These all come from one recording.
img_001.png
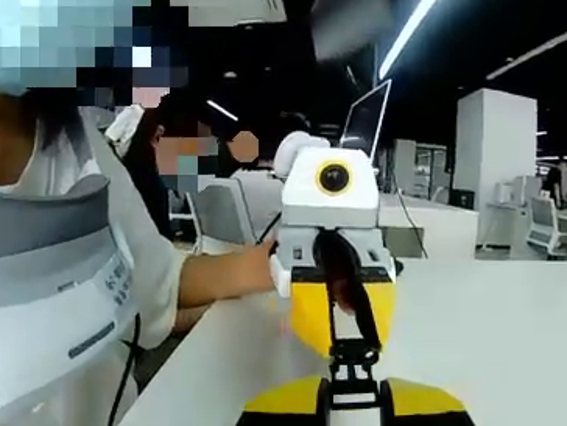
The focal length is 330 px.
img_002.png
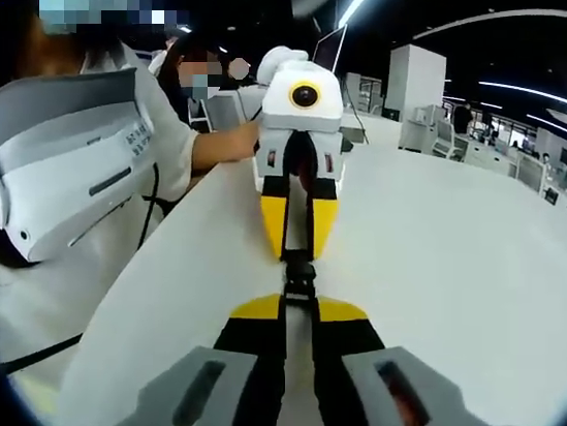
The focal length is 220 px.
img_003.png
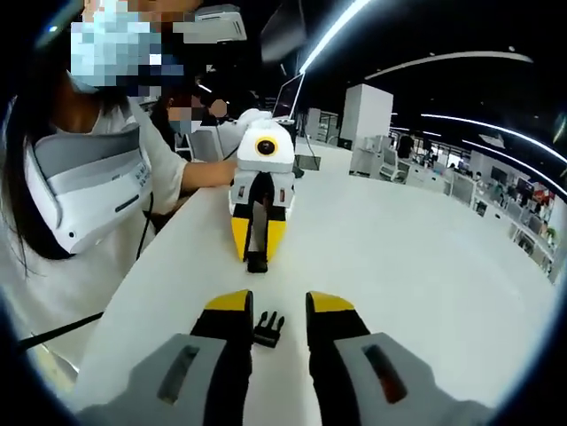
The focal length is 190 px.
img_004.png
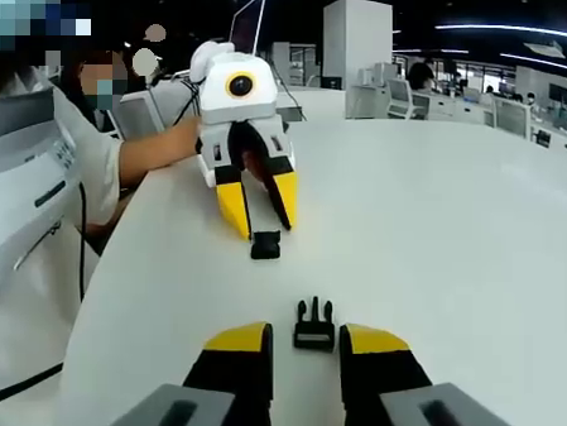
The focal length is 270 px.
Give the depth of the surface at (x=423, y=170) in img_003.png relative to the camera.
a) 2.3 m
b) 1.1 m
a
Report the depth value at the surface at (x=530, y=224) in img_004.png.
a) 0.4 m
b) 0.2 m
b
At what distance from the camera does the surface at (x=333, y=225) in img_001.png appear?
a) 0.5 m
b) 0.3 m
b
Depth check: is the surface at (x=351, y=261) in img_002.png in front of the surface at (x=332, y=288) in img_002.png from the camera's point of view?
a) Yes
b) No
b
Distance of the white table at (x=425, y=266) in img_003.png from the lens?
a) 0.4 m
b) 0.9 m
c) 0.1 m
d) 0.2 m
d
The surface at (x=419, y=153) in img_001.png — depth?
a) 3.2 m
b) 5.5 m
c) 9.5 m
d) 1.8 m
b
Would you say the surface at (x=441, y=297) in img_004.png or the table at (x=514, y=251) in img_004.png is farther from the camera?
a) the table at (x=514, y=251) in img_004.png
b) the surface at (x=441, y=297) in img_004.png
a
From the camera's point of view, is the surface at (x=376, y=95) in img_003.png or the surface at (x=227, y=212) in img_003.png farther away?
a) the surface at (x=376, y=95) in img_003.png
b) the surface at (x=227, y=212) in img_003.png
a
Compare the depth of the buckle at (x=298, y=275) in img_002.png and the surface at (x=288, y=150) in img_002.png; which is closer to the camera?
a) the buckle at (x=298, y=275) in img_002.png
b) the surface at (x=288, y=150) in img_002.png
a
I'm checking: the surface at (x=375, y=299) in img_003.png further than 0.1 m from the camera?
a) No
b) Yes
b
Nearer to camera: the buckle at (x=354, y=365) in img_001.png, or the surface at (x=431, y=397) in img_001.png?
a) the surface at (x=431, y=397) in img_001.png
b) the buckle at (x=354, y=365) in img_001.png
a
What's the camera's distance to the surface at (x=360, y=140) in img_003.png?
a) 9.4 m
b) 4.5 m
b
